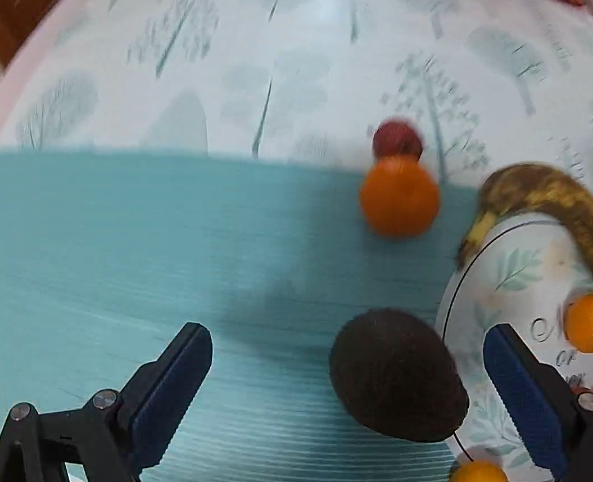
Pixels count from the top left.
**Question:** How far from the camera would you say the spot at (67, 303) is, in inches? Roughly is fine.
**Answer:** It's about 7 inches away.

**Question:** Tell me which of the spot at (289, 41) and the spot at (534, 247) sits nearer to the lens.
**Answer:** That's the spot at (534, 247).

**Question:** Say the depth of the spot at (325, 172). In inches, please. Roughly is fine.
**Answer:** It's 8 inches away.

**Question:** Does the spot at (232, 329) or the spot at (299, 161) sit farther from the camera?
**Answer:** It would be the spot at (299, 161).

